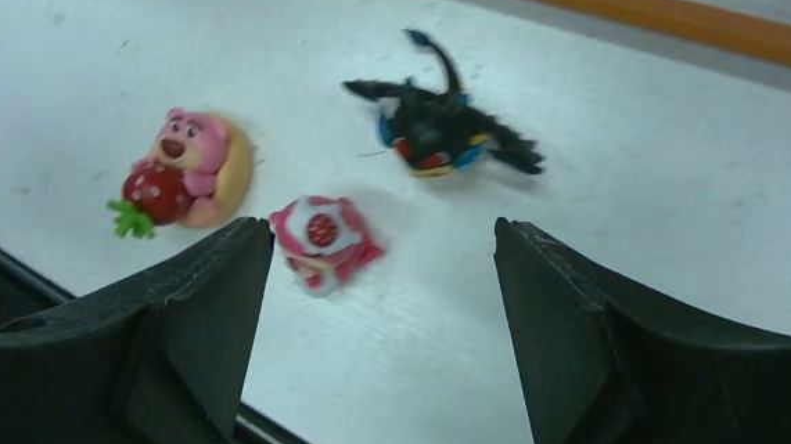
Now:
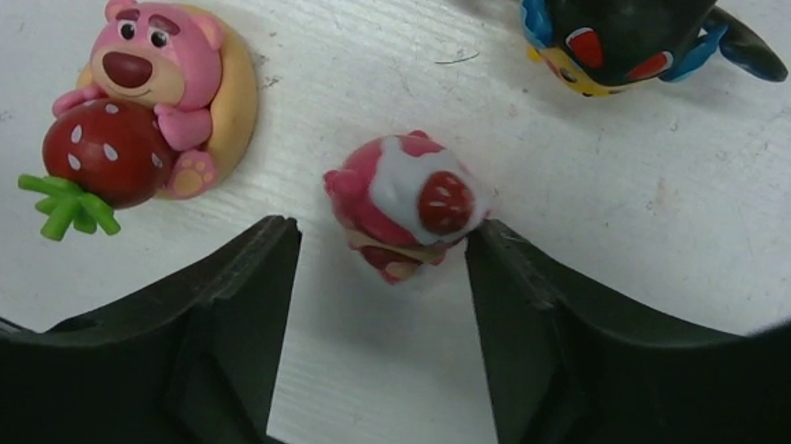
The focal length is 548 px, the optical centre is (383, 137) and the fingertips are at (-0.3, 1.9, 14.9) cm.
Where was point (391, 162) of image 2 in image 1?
[299, 207]
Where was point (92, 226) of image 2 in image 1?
[141, 233]
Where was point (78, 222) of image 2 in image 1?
[134, 229]
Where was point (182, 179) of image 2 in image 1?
[195, 213]
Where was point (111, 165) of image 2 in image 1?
[155, 198]
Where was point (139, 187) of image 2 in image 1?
[168, 214]
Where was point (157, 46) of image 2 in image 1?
[189, 136]
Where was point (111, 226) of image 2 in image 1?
[150, 234]
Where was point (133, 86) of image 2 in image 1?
[174, 157]
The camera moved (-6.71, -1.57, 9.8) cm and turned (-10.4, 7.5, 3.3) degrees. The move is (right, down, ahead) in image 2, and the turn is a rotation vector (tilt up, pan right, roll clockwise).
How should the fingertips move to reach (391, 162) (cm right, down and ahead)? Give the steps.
Match in image 1: (299, 207)
Lens distortion: small
With the camera's turn undone = (299, 207) rotated by (10.4, -7.5, -3.3) degrees = (226, 115)
Parallax in x = 226 - 391 = -165 px
Pixels from centre = 226 - 383 = -157 px
Depth = (focal length * move right - pixels from centre * move ahead) / parallax = (548 * (-6.71) - (-157) * 9.8) / (-165) = (-3677.08 - (-1538.6)) / (-165) = -2138.48 / (-165) = 13.0 cm
Right of the camera = (x - centre x) * depth / focal length = (391 - 383) * 13.0 / 548 = 0.2 cm
Down from the camera = (y - centre y) * depth / focal length = (162 - 137) * 13.0 / 548 = 0.6 cm
Offset = (right, down, depth) - fingertips = (0.2, 0.6, 13.0) - (-0.3, 1.9, 14.9) = (0.5, -1.3, -1.9) cm
Between the fingers? no
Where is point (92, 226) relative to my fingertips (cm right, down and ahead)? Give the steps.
Match in image 1: (141, 233)
Lens distortion: small
With the camera's turn undone = (141, 233) rotated by (10.4, -7.5, -3.3) degrees = (58, 152)
Parallax in y = 152 - 226 = -74 px
Pixels from centre = 152 - 137 = 15 px
Depth = (focal length * move down - pixels from centre * move ahead) / parallax = (548 * (-1.57) - 15 * 9.8) / (-74) = (-860.36 - 147) / (-74) = -1007.36 / (-74) = 13.6 cm
Right of the camera = (x - centre x) * depth / focal length = (92 - 383) * 13.6 / 548 = -7.2 cm
Down from the camera = (y - centre y) * depth / focal length = (226 - 137) * 13.6 / 548 = 2.2 cm
Offset = (right, down, depth) - fingertips = (-7.2, 2.2, 13.6) - (-0.3, 1.9, 14.9) = (-6.9, 0.3, -1.3) cm
Between the fingers? no
